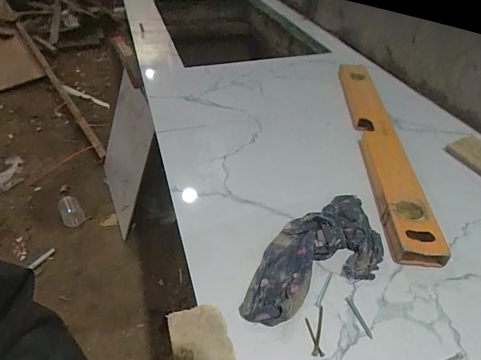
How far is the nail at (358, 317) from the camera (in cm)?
38.3
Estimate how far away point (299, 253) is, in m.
0.422
